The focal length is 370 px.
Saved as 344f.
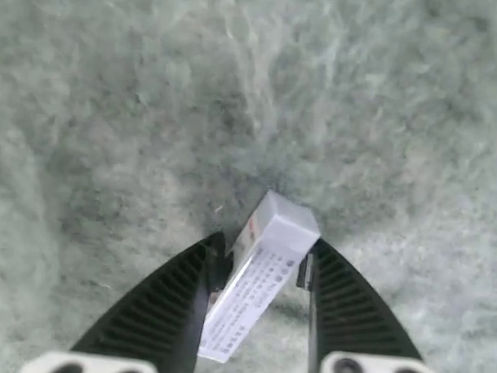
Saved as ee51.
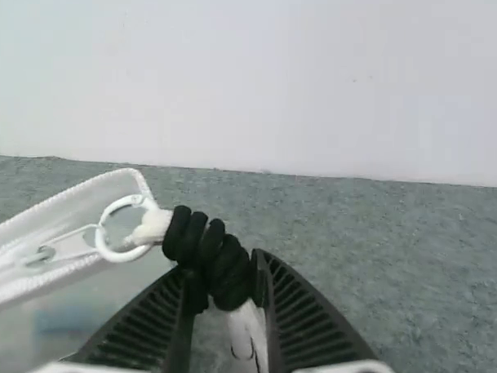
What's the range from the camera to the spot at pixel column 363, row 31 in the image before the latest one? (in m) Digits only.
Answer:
0.090
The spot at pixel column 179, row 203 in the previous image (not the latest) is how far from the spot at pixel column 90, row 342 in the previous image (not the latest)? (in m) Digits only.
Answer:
0.045
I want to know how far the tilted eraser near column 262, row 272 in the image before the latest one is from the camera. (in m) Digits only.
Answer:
0.109
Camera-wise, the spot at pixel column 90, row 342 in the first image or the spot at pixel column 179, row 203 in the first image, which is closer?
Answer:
spot at pixel column 90, row 342 in the first image
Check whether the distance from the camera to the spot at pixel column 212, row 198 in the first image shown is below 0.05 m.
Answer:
no
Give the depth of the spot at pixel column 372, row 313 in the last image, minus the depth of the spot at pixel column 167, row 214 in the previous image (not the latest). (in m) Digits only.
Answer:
0.193
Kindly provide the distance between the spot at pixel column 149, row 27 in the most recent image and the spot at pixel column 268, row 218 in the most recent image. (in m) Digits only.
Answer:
0.259
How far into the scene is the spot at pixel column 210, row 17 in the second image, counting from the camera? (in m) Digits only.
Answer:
0.411
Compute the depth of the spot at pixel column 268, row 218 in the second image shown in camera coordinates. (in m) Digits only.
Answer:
0.409
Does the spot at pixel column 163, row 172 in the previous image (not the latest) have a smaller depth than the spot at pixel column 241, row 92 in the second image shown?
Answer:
yes
